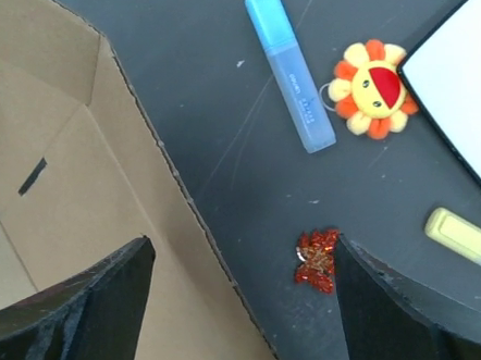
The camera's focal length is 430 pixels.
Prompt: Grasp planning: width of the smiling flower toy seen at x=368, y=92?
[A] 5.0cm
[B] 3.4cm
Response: [A]

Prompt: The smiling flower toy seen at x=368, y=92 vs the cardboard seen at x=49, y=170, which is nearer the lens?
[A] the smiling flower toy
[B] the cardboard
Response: [B]

